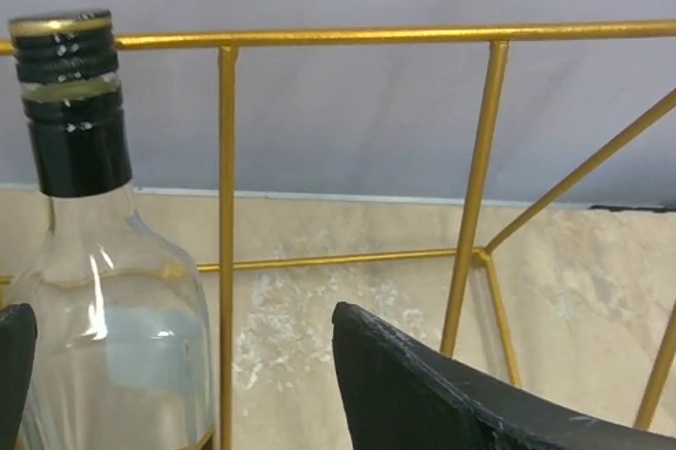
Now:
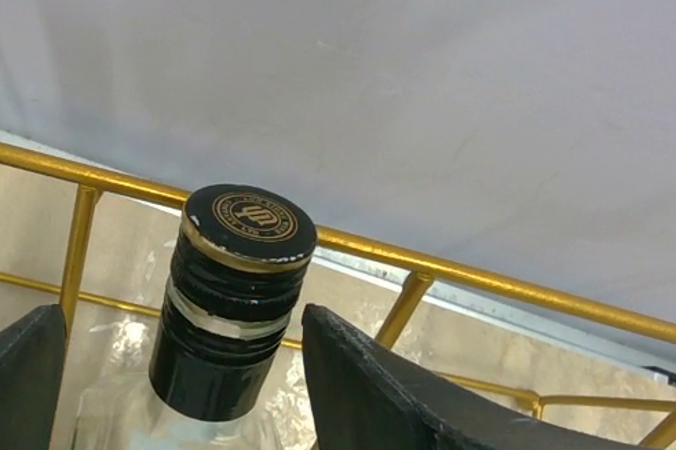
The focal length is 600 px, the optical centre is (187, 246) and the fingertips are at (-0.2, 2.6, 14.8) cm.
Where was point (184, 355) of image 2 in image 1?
[39, 131]
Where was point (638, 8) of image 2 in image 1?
out of view
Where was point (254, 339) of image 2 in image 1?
[88, 97]
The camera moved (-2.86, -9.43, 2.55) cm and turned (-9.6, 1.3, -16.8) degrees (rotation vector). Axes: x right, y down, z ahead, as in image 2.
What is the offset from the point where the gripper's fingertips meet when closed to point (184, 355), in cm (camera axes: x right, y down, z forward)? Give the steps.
Same point in image 1: (39, 131)
Lens distortion: small
Corrected for the turn = (39, 131) rotated by (9.6, -1.3, 16.8) degrees = (73, -20)
Shift in y = -20 - 355 = -375 px
Pixels from centre = -20 - 246 = -266 px
Depth = (focal length * move down - pixels from centre * move ahead) / shift = (600 * (-9.43) - (-266) * 2.55) / (-375) = (-5658 - (-678.3)) / (-375) = -4979.7 / (-375) = 13.3 cm
Right of the camera = (x - centre x) * depth / focal length = (184 - 187) * 13.3 / 600 = -0.1 cm
Down from the camera = (y - centre y) * depth / focal length = (355 - 246) * 13.3 / 600 = 2.4 cm
Offset = (right, down, depth) - fingertips = (-0.1, 2.4, 13.3) - (-0.2, 2.6, 14.8) = (0.1, -0.2, -1.5) cm
Is that point where the fingertips would close? maybe
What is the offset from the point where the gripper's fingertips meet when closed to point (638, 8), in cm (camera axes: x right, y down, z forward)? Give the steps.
Same point in image 1: out of view, so can't triangulate
Depth by eye ≈ 15.8 cm
Right of the camera ≈ 12.1 cm
Down from the camera ≈ -6.4 cm
Offset = (right, down, depth) - fingertips = (12.1, -6.4, 15.8) - (-0.2, 2.6, 14.8) = (12.3, -9.0, 1.0) cm
Is that point where the fingertips would close? no
